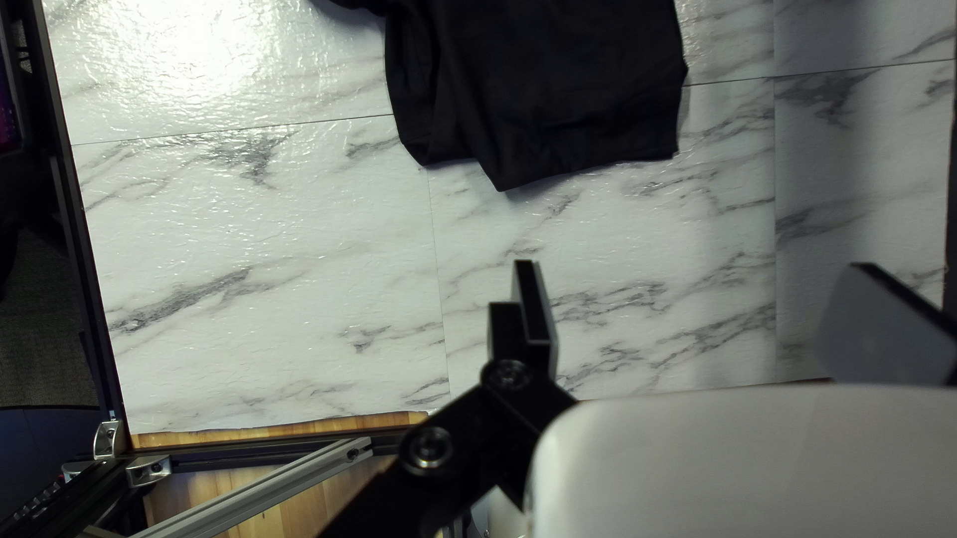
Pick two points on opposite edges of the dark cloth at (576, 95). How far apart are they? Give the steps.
Actual span ~ 24.7 cm
Edge pixels: (390, 95), (680, 95)
Apparent span = 680 - 390 = 290 px
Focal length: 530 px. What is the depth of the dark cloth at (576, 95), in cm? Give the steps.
Depth = focal length * actual span / apparent span = 530 * 24.7 / 290 = 45.1 cm
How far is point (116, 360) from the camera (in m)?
0.486
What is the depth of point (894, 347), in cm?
12.3
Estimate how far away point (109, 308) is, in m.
0.478
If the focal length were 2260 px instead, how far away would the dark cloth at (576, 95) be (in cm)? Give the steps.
Depth = focal length * actual span / apparent span = 2260 * 24.7 / 290 = 192.5 cm
